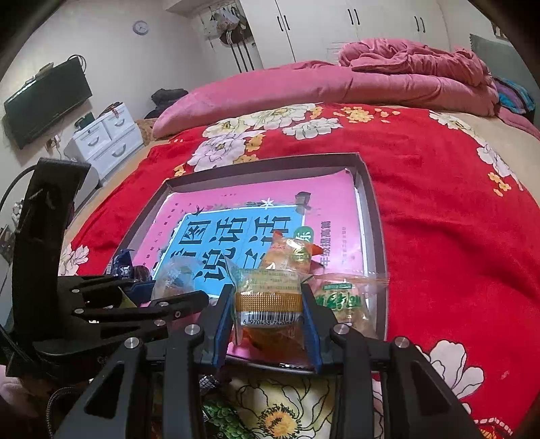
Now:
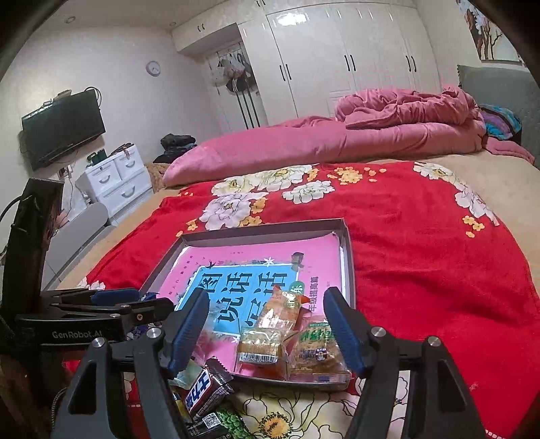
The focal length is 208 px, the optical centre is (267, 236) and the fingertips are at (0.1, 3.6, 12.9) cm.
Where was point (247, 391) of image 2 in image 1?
[241, 377]
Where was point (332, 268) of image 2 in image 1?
[348, 211]
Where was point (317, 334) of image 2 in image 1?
[337, 301]
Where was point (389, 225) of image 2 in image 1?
[410, 167]
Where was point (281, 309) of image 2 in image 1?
[286, 263]
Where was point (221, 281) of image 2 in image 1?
[210, 229]
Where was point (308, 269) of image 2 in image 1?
[318, 212]
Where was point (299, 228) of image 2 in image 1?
[304, 163]
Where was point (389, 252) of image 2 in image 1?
[413, 197]
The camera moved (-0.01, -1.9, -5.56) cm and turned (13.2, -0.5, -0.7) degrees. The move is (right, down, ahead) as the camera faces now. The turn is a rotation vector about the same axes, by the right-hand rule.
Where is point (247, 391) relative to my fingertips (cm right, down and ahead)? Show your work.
Same point in image 1: (241, 377)
Lens distortion: too large to triangulate
Depth: about 15.8 cm
Right of the camera: about -1.9 cm
Down from the camera: about 14.8 cm
Offset = (right, down, depth) - fingertips = (-1.9, 14.8, 15.8) - (0.1, 3.6, 12.9) = (-2.0, 11.2, 2.9) cm
Is that point where the fingertips would close? no
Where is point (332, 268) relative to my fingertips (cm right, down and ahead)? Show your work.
Same point in image 1: (348, 211)
Lens distortion: small
With the camera's turn undone = (348, 211) rotated by (-13.2, 0.5, 0.7) degrees = (350, 260)
Shift in x = 350 - 332 = 18 px
Pixels from centre = 350 - 267 = 83 px
Depth = (focal length * move right - pixels from centre * move ahead) / shift = (208 * (-0.01) - 83 * (-5.56)) / 18 = (-2.08 - (-461.48)) / 18 = 459.4 / 18 = 25.5 cm
Right of the camera: about 8.3 cm
Down from the camera: about 4.0 cm
Offset = (right, down, depth) - fingertips = (8.3, 4.0, 25.5) - (0.1, 3.6, 12.9) = (8.2, 0.4, 12.6) cm
Is that point where the fingertips would close? no
